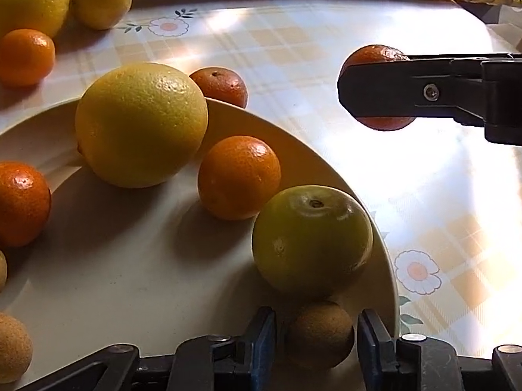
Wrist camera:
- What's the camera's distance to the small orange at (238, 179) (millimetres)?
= 189
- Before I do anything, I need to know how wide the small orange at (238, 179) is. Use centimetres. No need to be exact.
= 4
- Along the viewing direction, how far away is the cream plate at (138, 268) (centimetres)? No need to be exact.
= 18
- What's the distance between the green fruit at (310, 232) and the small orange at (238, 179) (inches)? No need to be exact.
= 2
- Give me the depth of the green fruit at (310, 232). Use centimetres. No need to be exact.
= 16
